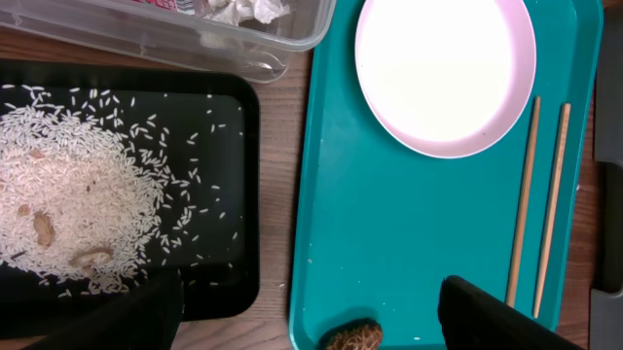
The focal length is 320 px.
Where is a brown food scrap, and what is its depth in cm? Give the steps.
Pixel: (42, 223)
Opposite edges: (39, 211), (48, 246)
Span in pixels = √((48 - 39)² + (246 - 211)²) = 36 px
True span ≈ 2.8 cm
Depth = focal length × true span / span in pixels = 320 × 2.8 / 36 = 24.9 cm
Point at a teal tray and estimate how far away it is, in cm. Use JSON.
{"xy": [407, 214], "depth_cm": 31.3}
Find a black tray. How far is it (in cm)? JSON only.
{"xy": [35, 312], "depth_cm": 24.2}
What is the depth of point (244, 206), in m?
0.28
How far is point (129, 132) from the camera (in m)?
0.25
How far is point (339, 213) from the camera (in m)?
0.30
